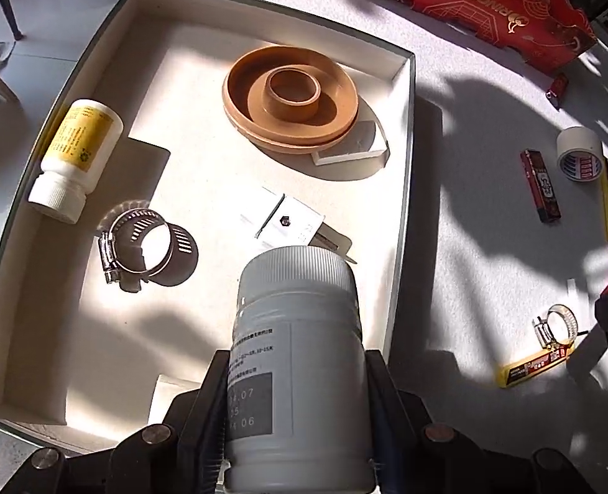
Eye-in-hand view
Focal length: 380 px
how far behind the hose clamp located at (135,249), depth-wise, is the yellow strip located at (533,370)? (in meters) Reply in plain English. Around 0.053 m, I think.
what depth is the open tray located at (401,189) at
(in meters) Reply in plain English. It's about 0.218 m away.
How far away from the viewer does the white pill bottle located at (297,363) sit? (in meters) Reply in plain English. The depth is 0.088 m.
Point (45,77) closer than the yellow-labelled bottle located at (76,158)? Nope.
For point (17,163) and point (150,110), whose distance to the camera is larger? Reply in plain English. I think point (17,163).
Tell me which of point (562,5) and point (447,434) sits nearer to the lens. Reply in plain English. Going with point (447,434).
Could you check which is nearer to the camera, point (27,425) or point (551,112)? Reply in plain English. point (27,425)
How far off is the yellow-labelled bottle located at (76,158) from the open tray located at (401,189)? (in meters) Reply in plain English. 0.179 m or so.
